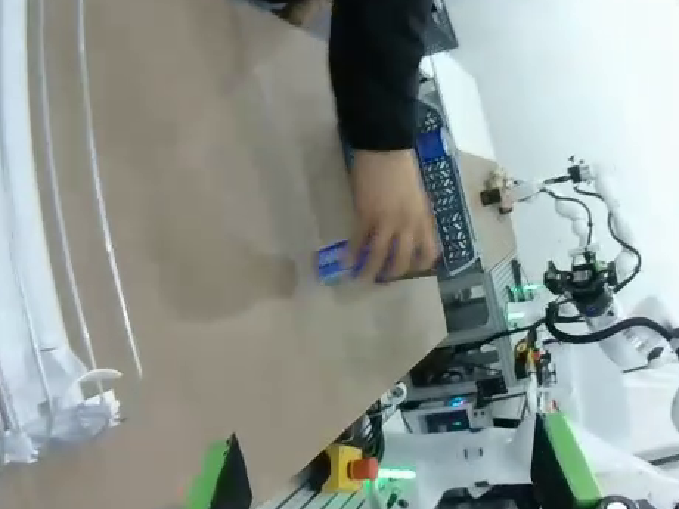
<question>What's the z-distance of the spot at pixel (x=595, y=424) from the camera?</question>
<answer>Approximately 2.108 m.</answer>
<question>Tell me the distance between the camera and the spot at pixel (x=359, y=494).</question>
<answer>Approximately 0.929 m.</answer>
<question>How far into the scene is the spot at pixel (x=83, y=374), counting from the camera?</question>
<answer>Approximately 0.349 m.</answer>
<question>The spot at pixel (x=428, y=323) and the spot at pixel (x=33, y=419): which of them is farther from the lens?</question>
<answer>The spot at pixel (x=428, y=323).</answer>
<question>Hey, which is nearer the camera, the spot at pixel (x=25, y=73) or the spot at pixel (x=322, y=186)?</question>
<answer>The spot at pixel (x=25, y=73).</answer>
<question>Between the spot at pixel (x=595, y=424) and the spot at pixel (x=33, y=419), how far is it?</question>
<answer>Approximately 2.334 m.</answer>
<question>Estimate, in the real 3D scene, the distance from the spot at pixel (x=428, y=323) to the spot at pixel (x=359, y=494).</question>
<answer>Approximately 0.362 m.</answer>
